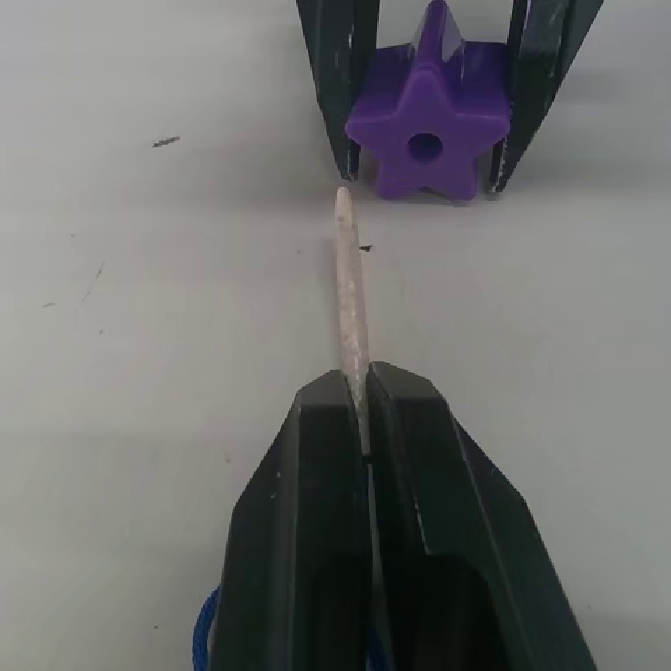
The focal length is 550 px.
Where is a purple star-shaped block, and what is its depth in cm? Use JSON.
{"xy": [431, 111], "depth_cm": 10.8}
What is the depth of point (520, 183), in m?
0.13
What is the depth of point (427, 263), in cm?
12.1
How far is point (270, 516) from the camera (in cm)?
6.4
